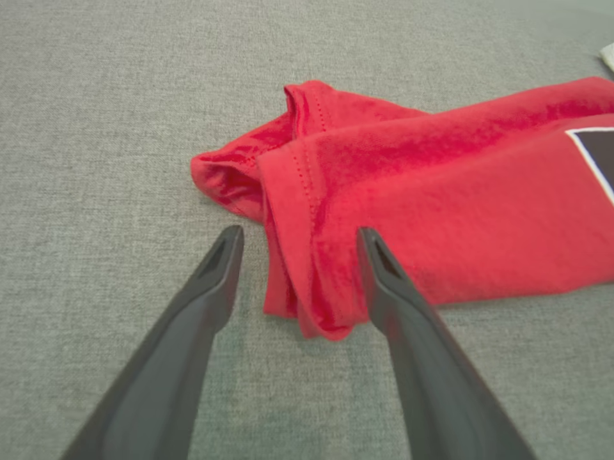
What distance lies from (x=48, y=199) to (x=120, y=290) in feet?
0.176

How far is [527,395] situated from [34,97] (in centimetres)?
26.8

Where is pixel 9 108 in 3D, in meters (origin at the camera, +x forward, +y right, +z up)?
(0.140, -0.149, 0.060)

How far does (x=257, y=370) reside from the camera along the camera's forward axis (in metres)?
0.116

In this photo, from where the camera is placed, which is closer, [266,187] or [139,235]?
[266,187]

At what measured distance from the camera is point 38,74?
0.152 meters

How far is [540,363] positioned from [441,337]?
4.12 inches

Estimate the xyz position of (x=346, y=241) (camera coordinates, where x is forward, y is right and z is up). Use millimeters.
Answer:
(114, 14, -4)

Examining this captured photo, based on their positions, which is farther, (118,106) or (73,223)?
(118,106)

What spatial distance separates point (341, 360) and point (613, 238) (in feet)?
0.370

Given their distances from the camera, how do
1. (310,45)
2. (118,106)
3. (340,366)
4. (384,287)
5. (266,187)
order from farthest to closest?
(310,45) > (118,106) > (340,366) > (266,187) > (384,287)

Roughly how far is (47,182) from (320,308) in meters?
0.129

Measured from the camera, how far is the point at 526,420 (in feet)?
0.421

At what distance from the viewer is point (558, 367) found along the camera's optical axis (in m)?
0.138

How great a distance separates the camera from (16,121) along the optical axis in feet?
0.452

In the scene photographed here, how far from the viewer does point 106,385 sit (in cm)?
10.4

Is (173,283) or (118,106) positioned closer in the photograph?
(173,283)

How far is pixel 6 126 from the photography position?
0.135 m

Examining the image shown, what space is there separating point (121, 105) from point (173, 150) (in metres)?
0.041

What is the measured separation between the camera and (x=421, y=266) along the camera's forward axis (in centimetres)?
11.7

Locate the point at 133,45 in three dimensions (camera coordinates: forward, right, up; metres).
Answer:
(0.173, -0.103, 0.110)

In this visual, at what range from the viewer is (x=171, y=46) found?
0.177m

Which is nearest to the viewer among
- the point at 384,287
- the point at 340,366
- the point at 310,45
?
the point at 384,287
